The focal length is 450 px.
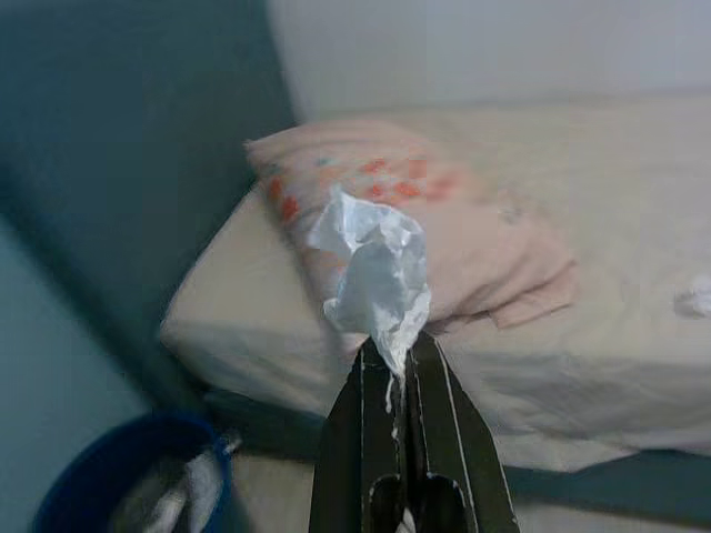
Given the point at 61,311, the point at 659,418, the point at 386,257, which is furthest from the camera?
the point at 61,311

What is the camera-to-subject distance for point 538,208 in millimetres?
844

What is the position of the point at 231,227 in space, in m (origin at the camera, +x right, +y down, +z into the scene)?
(-0.270, -0.081, 0.962)

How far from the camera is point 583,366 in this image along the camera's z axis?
1.904 ft

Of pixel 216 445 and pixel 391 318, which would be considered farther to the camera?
pixel 216 445

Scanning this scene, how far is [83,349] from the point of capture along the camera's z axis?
30.40 inches

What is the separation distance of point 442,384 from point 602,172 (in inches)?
37.67

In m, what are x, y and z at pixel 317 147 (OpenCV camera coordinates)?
(-0.081, -0.225, 0.867)

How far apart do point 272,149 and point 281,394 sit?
489mm

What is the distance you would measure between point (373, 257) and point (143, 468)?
0.931 m

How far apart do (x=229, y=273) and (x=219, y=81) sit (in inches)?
17.33

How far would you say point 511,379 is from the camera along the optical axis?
61.4 centimetres

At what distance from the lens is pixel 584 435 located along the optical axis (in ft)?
2.086

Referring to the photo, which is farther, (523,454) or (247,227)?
(247,227)

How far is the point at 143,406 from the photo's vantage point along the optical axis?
34.89 inches

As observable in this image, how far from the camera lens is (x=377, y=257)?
0.283ft

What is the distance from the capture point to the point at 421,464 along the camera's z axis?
0.072 metres

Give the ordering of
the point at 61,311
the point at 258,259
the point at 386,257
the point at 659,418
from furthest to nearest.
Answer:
the point at 258,259
the point at 61,311
the point at 659,418
the point at 386,257

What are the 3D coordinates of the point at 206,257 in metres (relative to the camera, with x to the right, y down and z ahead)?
(-0.301, -0.016, 0.894)

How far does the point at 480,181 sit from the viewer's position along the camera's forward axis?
0.765 metres

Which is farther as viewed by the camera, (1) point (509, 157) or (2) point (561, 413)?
(1) point (509, 157)

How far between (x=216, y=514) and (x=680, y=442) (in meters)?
0.650

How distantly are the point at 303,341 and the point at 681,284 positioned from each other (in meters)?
0.548
